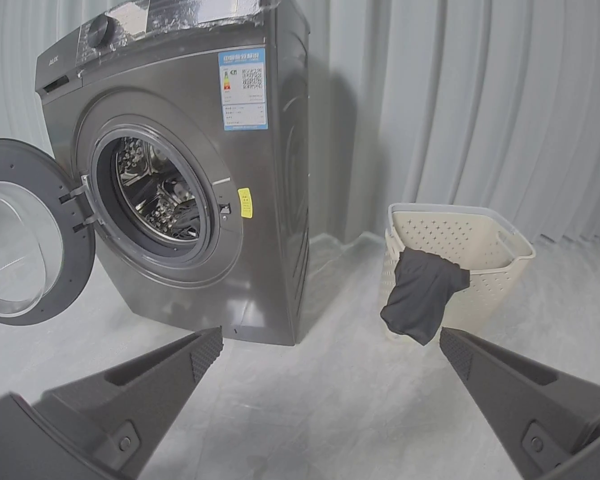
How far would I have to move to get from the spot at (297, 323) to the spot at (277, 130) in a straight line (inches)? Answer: 20.8 in
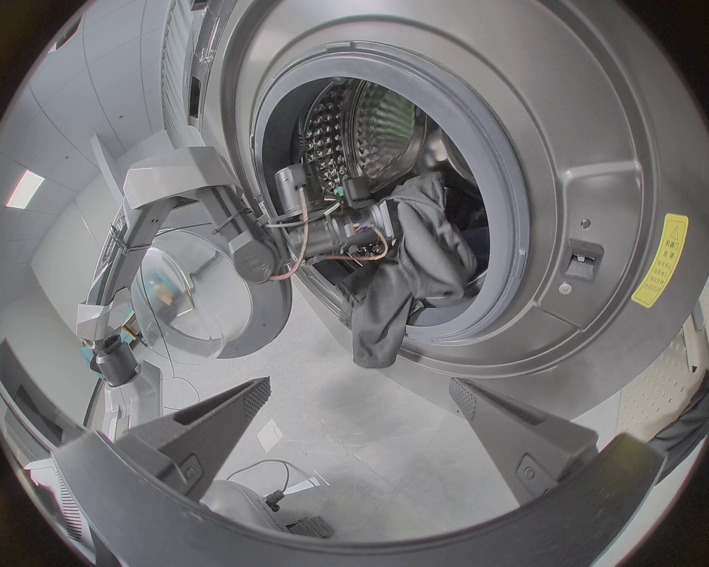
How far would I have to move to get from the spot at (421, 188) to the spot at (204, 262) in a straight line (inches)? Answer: 14.8 in
